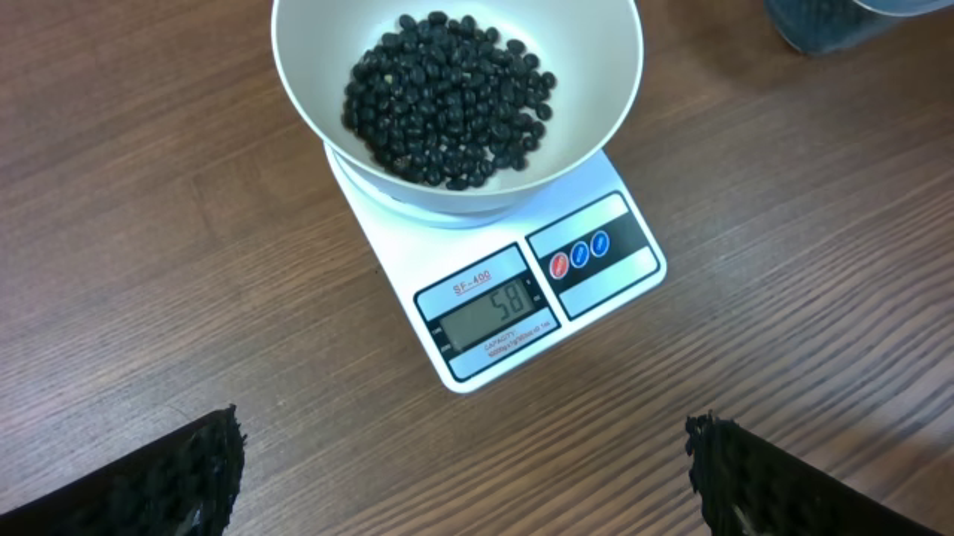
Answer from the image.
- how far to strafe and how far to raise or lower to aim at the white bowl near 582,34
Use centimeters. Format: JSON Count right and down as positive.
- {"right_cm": 5.7, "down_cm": -7.2}
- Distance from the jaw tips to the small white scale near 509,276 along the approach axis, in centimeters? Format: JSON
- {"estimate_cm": 17.5}
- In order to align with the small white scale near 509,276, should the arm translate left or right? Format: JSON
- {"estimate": "right"}
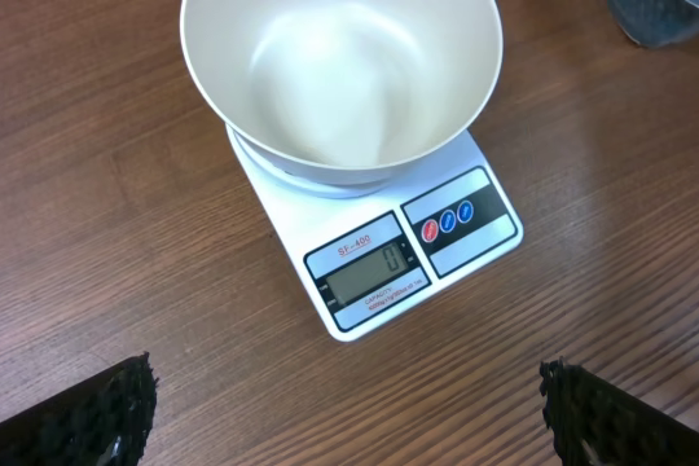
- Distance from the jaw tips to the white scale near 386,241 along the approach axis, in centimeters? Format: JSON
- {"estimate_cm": 17.4}
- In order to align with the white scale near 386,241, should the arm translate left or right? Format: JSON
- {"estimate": "right"}
